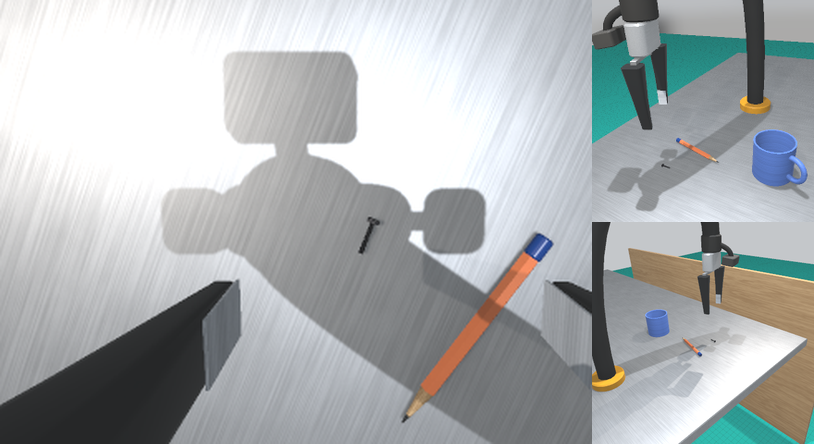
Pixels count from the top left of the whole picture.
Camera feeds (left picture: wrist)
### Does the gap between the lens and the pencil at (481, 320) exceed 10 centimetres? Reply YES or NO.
YES

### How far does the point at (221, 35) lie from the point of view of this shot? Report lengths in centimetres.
25.2 centimetres

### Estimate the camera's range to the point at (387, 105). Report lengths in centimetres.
24.9 centimetres

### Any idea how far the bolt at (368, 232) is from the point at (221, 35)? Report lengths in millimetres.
129 millimetres

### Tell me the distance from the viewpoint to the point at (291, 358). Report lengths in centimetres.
28.0 centimetres

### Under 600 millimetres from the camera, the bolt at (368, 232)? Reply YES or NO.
YES

